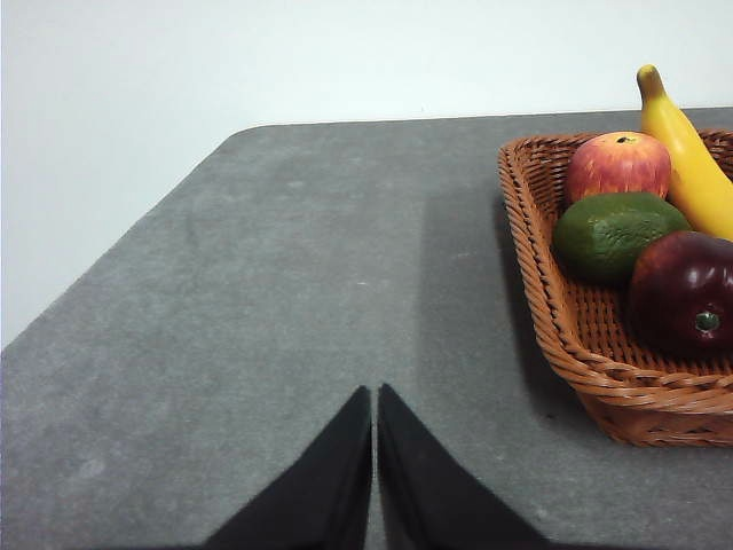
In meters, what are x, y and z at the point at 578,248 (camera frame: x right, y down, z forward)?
(0.124, -0.017, 0.316)

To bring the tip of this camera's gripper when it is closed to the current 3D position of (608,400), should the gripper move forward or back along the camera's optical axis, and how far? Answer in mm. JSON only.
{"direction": "forward", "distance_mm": 80}

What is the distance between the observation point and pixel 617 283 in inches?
12.63

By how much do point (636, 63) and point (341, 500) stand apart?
72.7cm

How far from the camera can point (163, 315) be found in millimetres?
362

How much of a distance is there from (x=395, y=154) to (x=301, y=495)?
0.559m

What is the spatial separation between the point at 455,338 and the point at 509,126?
1.404ft

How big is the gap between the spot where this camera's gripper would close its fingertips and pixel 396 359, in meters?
0.186

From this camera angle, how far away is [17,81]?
72.0cm

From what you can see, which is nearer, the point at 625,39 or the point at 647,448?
the point at 647,448

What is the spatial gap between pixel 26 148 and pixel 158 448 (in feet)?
2.303

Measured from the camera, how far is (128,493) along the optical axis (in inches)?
9.58

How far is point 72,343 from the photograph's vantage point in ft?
1.123

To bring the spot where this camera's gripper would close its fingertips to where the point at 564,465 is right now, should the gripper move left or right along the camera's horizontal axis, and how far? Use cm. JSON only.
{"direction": "right", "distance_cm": 8.6}

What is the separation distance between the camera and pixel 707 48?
0.638 metres

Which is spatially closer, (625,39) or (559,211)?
(559,211)

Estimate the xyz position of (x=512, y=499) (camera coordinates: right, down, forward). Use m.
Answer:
(0.060, 0.097, 0.228)

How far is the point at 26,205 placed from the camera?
0.818m

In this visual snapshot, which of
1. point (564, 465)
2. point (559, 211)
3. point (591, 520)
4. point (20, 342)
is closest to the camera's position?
point (591, 520)

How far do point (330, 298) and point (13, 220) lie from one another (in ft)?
2.383

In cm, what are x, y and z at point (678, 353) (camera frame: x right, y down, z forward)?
(15.5, 4.0, 26.8)

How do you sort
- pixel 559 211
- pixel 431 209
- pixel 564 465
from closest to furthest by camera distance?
pixel 564 465 < pixel 559 211 < pixel 431 209

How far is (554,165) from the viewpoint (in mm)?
430

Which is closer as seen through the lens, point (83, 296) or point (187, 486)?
point (187, 486)

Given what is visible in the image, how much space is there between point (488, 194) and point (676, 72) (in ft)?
1.191

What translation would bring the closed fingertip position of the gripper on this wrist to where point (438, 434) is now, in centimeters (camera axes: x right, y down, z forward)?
(3.0, 4.9, 13.6)

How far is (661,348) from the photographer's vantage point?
27.2cm
